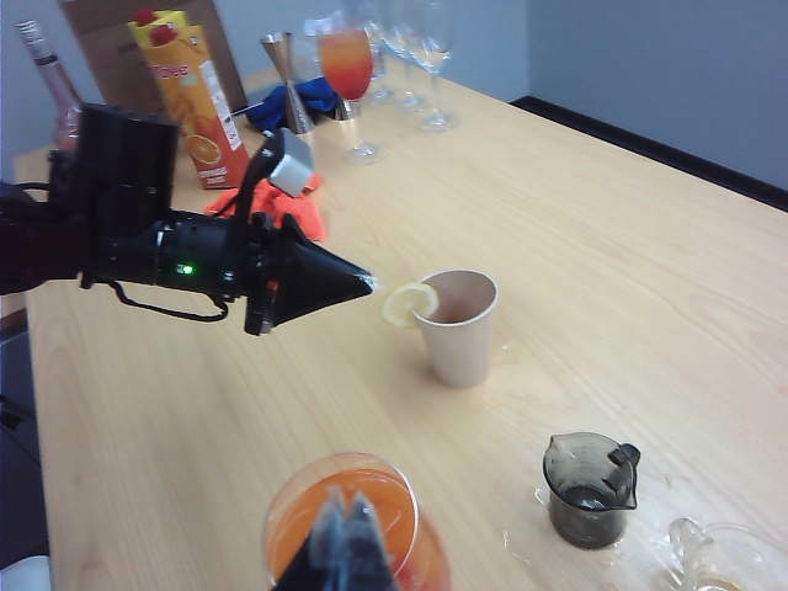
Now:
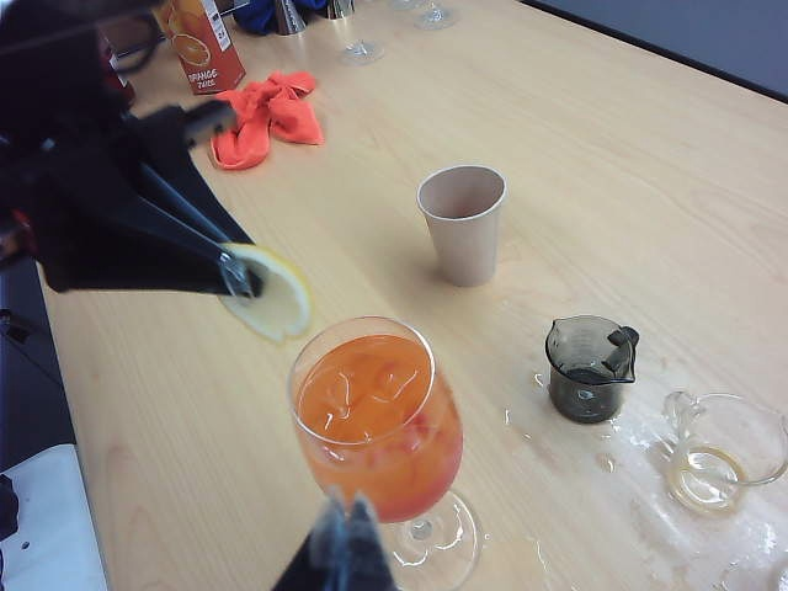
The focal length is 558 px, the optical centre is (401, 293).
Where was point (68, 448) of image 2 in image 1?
[40, 561]
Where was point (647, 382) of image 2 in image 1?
[650, 502]
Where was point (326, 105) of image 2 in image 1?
[330, 202]
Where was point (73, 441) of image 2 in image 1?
[46, 552]
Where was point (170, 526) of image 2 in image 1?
out of view
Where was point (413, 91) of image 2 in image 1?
[413, 190]
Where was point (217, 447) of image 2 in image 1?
[196, 565]
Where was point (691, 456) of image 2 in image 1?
[700, 589]
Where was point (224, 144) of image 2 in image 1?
hidden
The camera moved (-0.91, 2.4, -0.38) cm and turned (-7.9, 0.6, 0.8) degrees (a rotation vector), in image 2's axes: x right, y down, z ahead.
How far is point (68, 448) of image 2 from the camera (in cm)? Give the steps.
Match in image 1: (40, 561)
Lens distortion: small
Corrected for the turn = (40, 561) rotated by (7.9, -0.6, -0.8) degrees = (55, 478)
Shift in y = 478 − 448 = 30 px
Pixels from centre = 478 − 293 = 185 px
Depth = (focal length × move down − pixels from centre × move ahead) ÷ shift = (558 × 2.4 − 185 × (-0.38)) ÷ 30 = (1339.2 − (-70.3)) ÷ 30 = 1409.5 ÷ 30 = 47.0 cm
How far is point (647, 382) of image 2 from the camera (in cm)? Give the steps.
Match in image 1: (650, 502)
Lens distortion: small
Corrected for the turn = (650, 502) rotated by (7.9, -0.6, -0.8) degrees = (636, 414)
Shift in y = 414 − 382 = 32 px
Pixels from centre = 414 − 293 = 121 px
Depth = (focal length × move down − pixels from centre × move ahead) ÷ shift = (558 × 2.4 − 121 × (-0.38)) ÷ 32 = (1339.2 − (-45.98)) ÷ 32 = 1385.18 ÷ 32 = 43.3 cm
